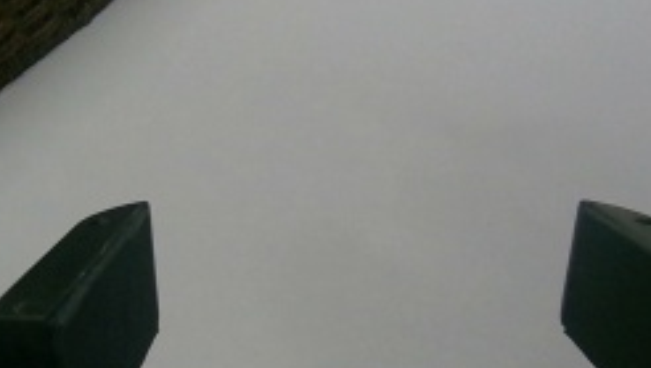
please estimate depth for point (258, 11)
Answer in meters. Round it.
0.32

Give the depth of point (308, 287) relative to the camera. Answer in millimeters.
212

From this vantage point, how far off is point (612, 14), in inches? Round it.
10

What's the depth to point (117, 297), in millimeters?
82

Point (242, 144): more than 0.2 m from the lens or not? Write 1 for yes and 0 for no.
1

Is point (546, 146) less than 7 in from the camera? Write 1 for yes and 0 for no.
0

